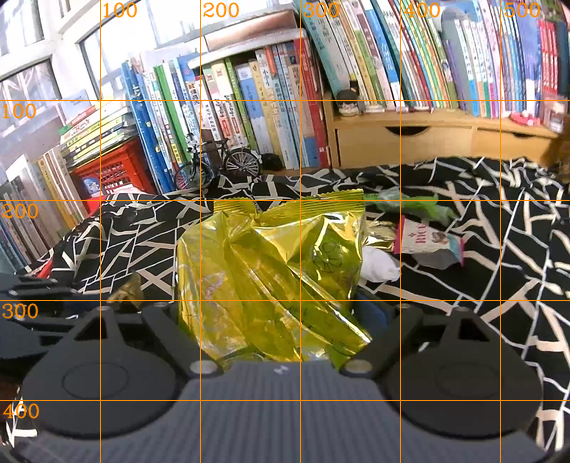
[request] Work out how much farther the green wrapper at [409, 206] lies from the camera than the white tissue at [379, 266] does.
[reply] Just about 5.6 cm.
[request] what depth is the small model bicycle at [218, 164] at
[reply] The depth is 48.5 cm.
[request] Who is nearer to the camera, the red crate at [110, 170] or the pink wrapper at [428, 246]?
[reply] The pink wrapper, it seems.
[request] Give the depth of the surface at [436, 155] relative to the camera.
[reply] Its depth is about 36.9 cm.
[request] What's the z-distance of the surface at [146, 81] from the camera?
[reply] Roughly 37.6 cm.
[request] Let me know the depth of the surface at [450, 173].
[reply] 34.1 cm or so.
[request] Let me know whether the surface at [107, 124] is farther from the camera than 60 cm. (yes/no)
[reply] No.
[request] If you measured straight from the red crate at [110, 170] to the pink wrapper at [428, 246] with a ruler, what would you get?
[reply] Around 58.6 cm.
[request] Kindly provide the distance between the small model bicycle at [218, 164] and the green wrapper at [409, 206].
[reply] Somewhere around 34.7 cm.
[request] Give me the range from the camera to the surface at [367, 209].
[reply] Around 33.3 cm.
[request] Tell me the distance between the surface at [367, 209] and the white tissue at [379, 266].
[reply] It comes to 11.6 cm.
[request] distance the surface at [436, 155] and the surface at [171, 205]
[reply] I'd say 45.7 cm.
